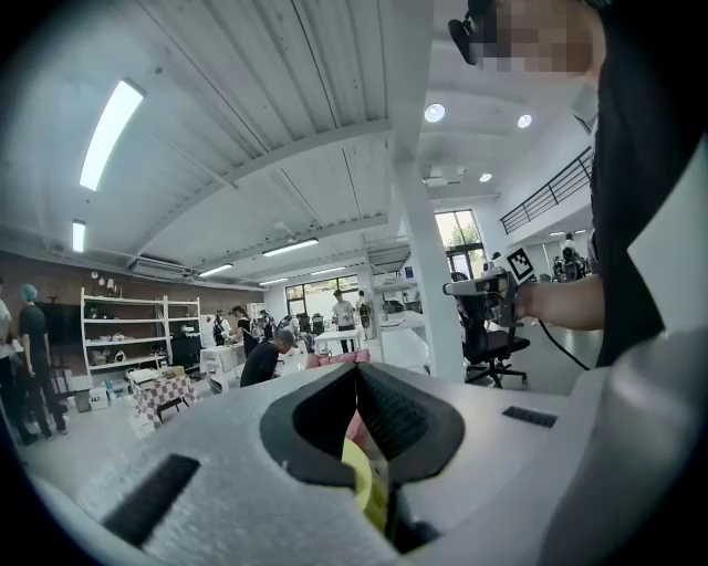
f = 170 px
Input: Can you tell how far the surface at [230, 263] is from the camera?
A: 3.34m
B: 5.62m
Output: A: 3.34m
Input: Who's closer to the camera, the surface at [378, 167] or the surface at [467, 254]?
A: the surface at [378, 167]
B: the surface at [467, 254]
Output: A: the surface at [378, 167]
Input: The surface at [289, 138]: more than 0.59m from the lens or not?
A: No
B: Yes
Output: B: Yes
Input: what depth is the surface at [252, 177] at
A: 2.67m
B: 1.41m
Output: B: 1.41m
